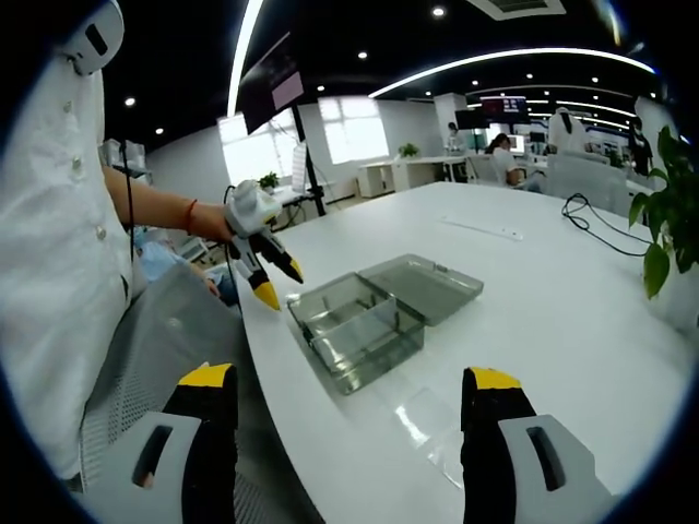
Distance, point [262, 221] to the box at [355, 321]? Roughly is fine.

0.2m

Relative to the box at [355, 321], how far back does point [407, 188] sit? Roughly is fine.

3.6m

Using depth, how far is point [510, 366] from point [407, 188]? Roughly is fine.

4.1m

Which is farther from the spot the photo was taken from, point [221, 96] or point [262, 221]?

Point [221, 96]

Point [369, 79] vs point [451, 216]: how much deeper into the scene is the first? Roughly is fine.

3.3m

